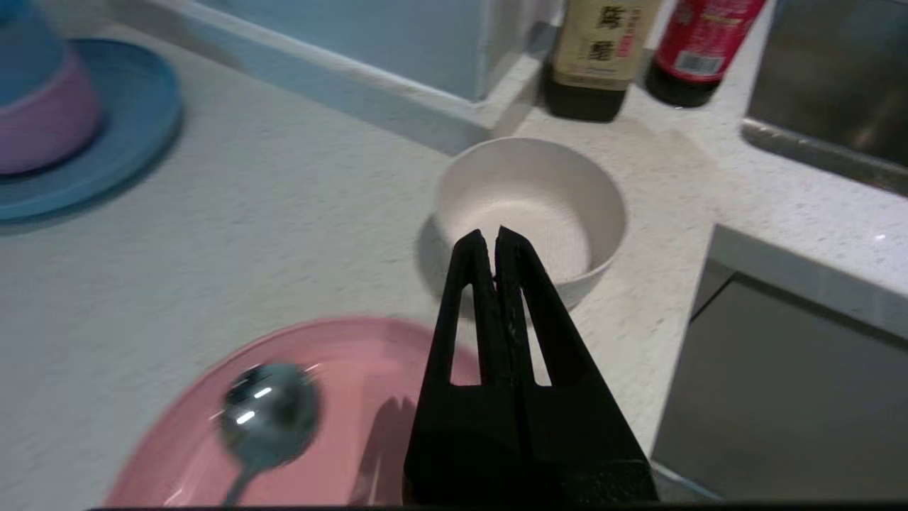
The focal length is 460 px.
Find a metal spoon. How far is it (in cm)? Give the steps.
Pixel: (268, 411)
Opposite edges: (221, 436), (317, 427)
Span in pixels = √((317 - 221)² + (436 - 427)²) = 96 px
Physical span ≈ 4.5 cm
Depth = focal length · physical span / span in pixels = 460 · 4.5 / 96 = 21.6 cm
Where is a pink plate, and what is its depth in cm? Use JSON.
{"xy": [340, 397], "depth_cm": 25.2}
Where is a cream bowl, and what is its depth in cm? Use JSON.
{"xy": [533, 191], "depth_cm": 33.1}
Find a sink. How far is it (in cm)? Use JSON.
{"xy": [830, 93], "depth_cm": 42.0}
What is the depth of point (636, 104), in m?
0.406
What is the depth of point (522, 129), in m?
0.390
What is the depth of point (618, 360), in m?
0.274
